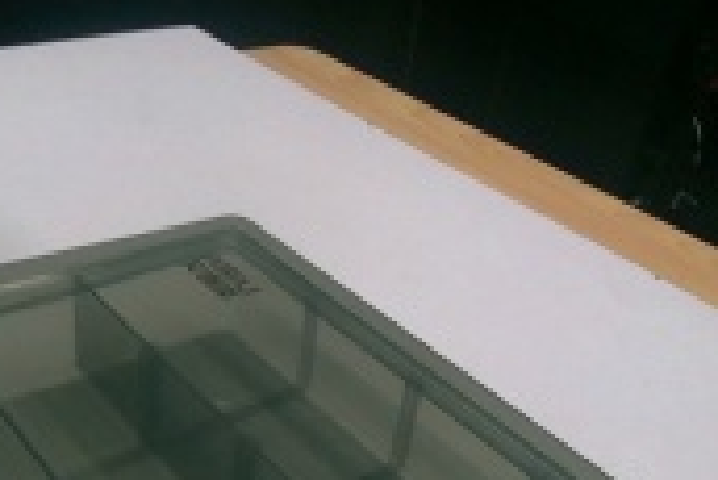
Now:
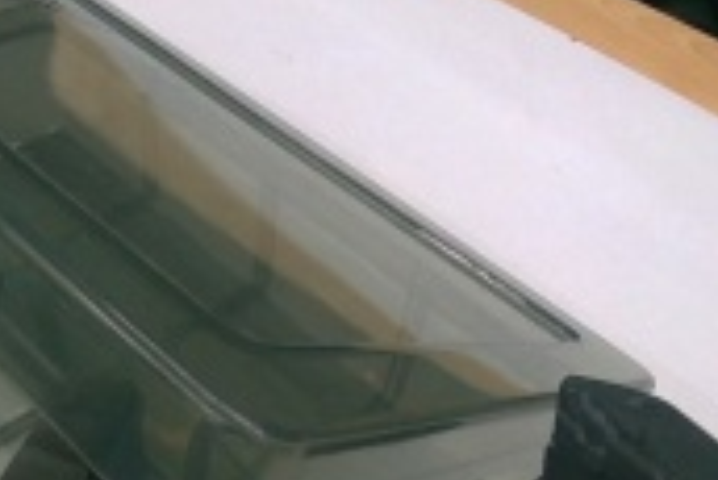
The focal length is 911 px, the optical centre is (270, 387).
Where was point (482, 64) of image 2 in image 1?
[576, 293]
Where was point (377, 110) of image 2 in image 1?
[488, 327]
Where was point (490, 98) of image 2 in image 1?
[585, 322]
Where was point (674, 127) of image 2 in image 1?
out of view
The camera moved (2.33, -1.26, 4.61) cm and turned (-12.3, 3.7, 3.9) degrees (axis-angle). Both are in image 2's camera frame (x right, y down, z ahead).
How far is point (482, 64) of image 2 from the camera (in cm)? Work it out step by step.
In image 1: (576, 293)
Lens distortion: small
Corrected for the turn = (576, 293) rotated by (12.3, -3.7, -3.9) degrees = (511, 72)
Parallax in x = 511 - 482 = 29 px
Pixels from centre = 511 - 270 = 241 px
Depth = (focal length * move right - pixels from centre * move ahead) / parallax = (911 * 2.33 - 241 * 4.61) / 29 = (2122.63 - 1111.01) / 29 = 1011.62 / 29 = 34.9 cm
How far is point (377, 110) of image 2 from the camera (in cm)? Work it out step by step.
In image 1: (488, 327)
Lens distortion: small
Corrected for the turn = (488, 327) rotated by (12.3, -3.7, -3.9) degrees = (422, 114)
Parallax in x = 422 - 377 = 45 px
Pixels from centre = 422 - 270 = 152 px
Depth = (focal length * move right - pixels from centre * move ahead) / parallax = (911 * 2.33 - 152 * 4.61) / 45 = (2122.63 - 700.72) / 45 = 1421.91 / 45 = 31.6 cm
